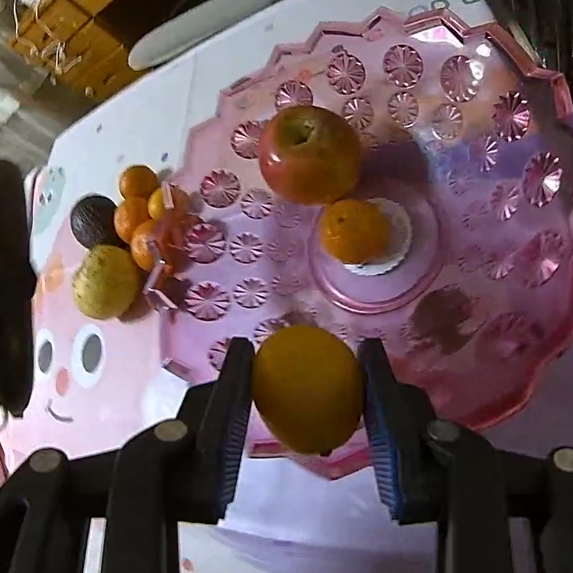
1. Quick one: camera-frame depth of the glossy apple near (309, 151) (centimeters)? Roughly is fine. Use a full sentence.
In camera coordinates, the glossy apple near (309, 151) has a depth of 24 centimeters.
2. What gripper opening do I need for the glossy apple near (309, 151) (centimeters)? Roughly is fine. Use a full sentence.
To fit around the glossy apple near (309, 151), the fingers should spread 6 centimeters.
